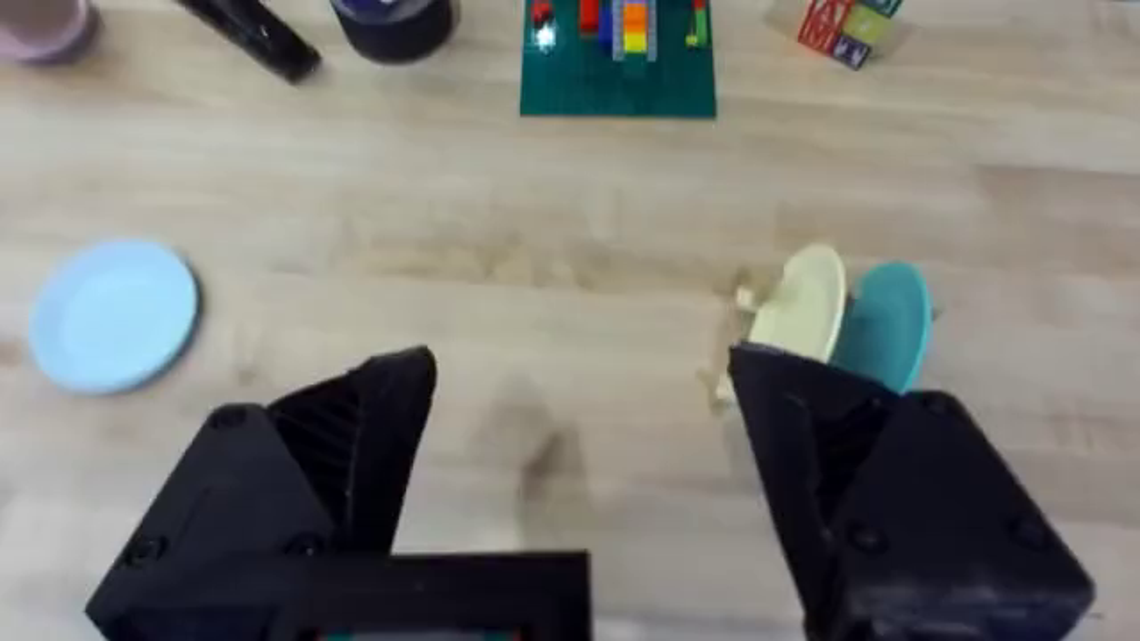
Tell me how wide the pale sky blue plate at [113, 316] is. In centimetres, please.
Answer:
12.4 centimetres
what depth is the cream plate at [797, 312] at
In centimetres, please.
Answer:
40.9 centimetres
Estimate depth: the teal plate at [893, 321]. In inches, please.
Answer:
15.5 inches
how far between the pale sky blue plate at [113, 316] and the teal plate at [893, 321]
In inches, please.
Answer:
20.9 inches
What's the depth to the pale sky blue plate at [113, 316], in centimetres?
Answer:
46.9 centimetres
